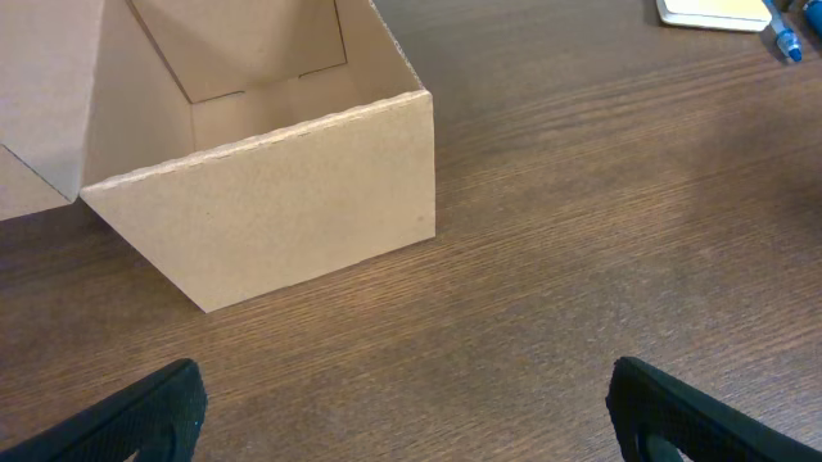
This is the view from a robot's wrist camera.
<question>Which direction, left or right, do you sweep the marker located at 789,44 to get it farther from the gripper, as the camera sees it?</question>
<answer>right</answer>
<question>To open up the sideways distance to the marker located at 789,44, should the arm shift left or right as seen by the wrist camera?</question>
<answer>left</answer>
